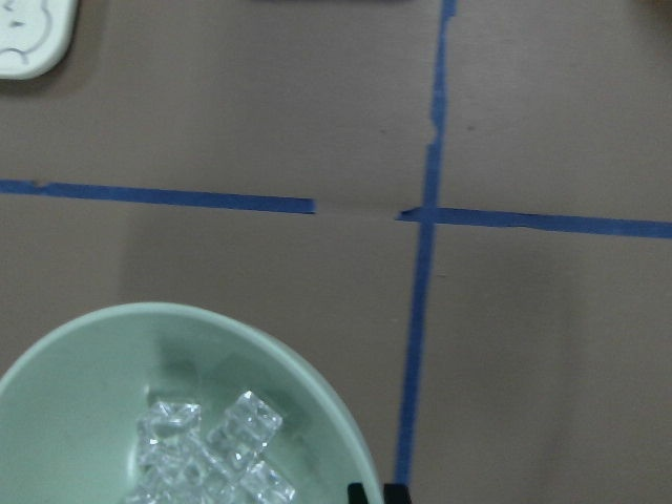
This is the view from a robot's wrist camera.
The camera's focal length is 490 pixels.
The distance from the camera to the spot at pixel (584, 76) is 304 mm.
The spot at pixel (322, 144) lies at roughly 312 mm from the camera.
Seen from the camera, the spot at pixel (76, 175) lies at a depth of 323 mm.
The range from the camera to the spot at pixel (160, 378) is 212 mm.
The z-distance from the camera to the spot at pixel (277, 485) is 208 mm.
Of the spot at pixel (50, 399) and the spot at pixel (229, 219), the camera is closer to the spot at pixel (50, 399).
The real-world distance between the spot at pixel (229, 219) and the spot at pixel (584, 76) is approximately 242 mm.
